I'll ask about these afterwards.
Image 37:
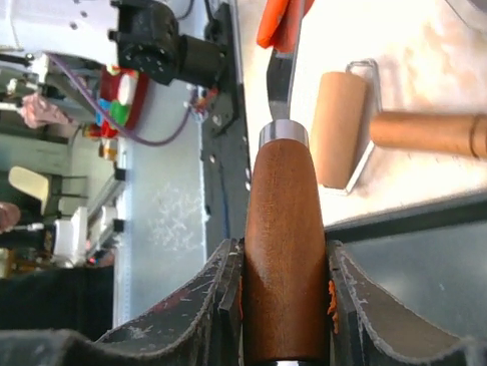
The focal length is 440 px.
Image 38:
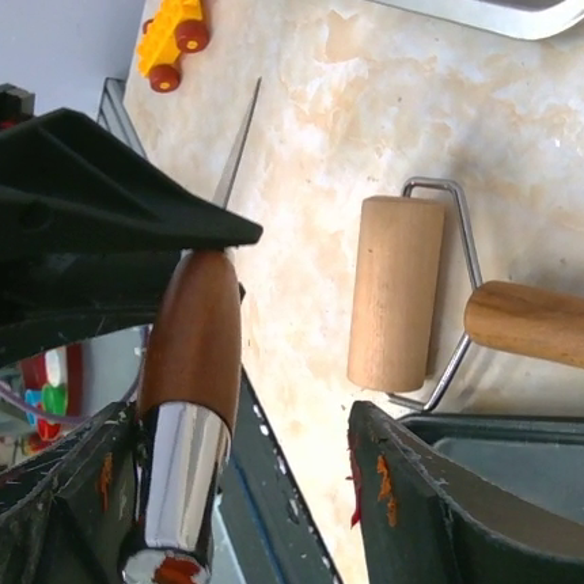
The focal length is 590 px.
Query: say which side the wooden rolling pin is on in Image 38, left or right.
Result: right
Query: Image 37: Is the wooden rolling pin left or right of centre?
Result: right
